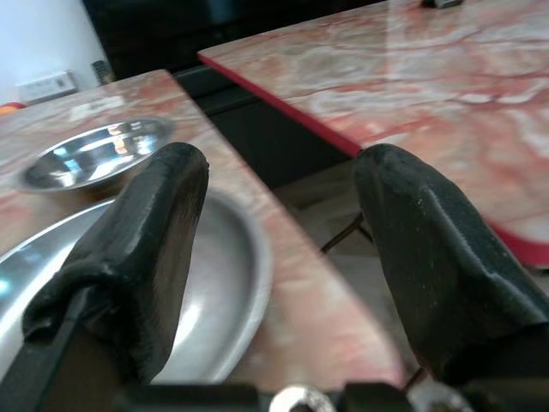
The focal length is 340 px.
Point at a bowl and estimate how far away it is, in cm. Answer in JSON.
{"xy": [95, 154], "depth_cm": 35.2}
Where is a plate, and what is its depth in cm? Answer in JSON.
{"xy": [214, 267], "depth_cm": 21.9}
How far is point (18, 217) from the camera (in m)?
0.33
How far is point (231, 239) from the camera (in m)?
0.22
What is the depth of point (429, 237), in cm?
6.3
